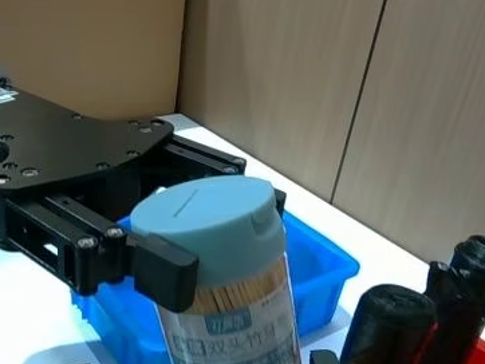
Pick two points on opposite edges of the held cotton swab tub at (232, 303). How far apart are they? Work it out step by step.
Physical size ~ 4.4 cm
Edge pixels: (161, 323), (291, 290)
Size in the image = sqrt((291 - 161)**2 + (323 - 290)**2) = 134 px
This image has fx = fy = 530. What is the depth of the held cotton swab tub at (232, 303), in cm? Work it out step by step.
Depth = focal length * physical size / size in the image = 530 * 4.4 / 134 = 17.4 cm
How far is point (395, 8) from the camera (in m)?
0.61
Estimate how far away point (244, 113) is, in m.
0.86
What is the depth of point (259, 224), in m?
0.16
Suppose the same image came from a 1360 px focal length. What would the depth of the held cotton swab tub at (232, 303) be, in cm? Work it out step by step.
Depth = focal length * physical size / size in the image = 1360 * 4.4 / 134 = 44.7 cm
